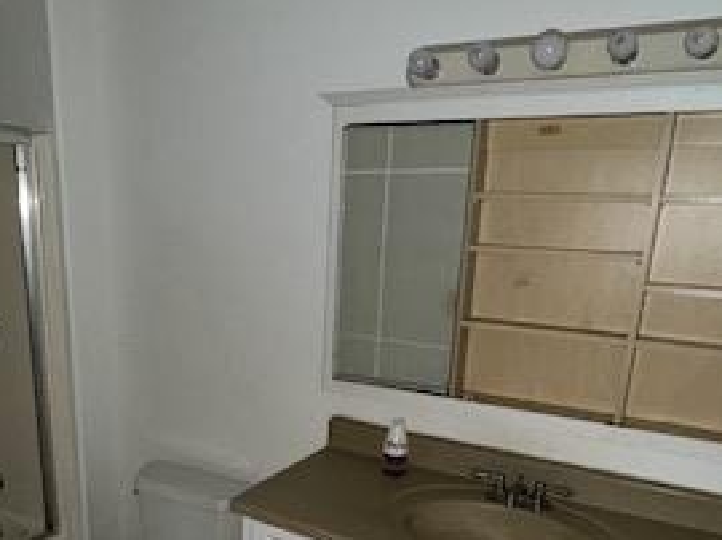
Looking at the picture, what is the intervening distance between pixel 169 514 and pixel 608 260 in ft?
4.69

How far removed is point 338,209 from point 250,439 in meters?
0.75

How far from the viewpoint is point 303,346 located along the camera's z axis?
193 cm

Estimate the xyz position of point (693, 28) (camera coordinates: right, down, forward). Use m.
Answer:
(0.61, -0.42, 1.49)

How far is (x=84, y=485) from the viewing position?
7.12 ft

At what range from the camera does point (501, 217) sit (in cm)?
171

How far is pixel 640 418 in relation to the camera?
155 cm

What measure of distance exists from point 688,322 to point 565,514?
49 cm

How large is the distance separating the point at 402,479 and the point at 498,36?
41.3 inches

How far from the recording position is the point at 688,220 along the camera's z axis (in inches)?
59.8

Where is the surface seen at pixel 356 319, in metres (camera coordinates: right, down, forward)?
(-0.02, 0.15, 1.86)

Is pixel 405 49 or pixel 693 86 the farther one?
pixel 405 49

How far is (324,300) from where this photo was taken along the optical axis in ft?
6.18

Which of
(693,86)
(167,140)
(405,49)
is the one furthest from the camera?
(167,140)

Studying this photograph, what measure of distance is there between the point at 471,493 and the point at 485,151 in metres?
0.81

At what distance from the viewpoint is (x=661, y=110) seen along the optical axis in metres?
1.53

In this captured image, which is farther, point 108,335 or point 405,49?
point 108,335

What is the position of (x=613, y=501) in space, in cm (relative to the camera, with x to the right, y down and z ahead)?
(57, 54, 153)

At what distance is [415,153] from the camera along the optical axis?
1.78 m

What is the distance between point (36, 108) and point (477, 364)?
1.51 m

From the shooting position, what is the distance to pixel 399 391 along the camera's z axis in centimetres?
180

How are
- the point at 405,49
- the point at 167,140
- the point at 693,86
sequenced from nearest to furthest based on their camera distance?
the point at 693,86 < the point at 405,49 < the point at 167,140
